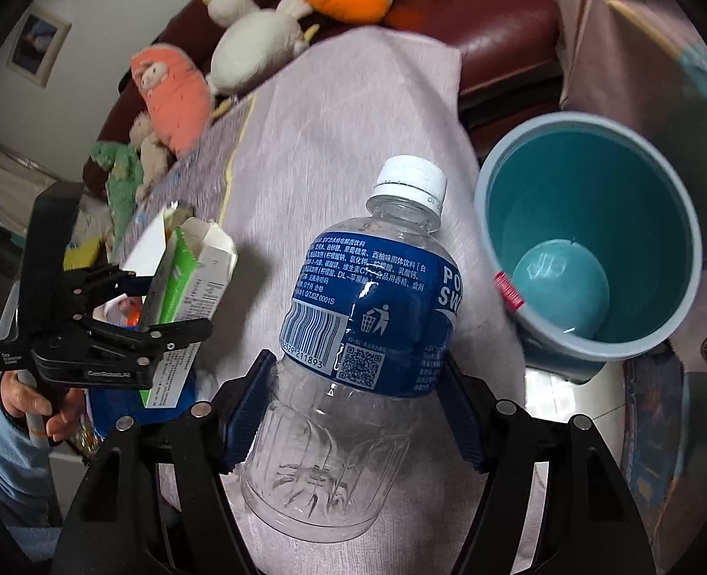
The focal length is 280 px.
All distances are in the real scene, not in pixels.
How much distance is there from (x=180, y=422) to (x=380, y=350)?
0.219 ft

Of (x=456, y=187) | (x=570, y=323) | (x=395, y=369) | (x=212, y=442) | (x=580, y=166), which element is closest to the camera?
(x=212, y=442)

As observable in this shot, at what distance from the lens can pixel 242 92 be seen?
1.735ft

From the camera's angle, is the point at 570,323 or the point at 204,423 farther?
the point at 570,323

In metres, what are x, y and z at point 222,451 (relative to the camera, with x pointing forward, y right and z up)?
(0.061, -0.035, -0.044)

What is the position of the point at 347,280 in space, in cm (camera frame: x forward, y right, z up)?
(9.4, -0.2, 0.2)

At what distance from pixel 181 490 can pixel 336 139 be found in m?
0.276

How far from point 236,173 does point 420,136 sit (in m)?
0.257

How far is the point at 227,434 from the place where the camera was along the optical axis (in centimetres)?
6.6

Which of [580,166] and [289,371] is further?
[580,166]

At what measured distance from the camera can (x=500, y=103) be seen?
1.357 ft

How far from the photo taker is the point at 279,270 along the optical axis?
230mm

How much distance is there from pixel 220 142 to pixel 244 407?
51.5cm

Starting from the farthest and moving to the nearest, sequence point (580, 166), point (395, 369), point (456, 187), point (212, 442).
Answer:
point (580, 166) → point (456, 187) → point (395, 369) → point (212, 442)

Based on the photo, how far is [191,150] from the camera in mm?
522

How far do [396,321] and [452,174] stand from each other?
14.4 cm

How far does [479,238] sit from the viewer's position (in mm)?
167

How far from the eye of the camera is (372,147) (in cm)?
21.6

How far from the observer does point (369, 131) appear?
0.224 metres

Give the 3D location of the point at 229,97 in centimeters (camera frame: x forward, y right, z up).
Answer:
(58.3, -33.5, 51.0)

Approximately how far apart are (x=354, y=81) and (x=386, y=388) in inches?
12.86

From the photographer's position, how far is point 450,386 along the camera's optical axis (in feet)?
0.310

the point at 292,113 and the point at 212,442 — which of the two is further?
the point at 292,113
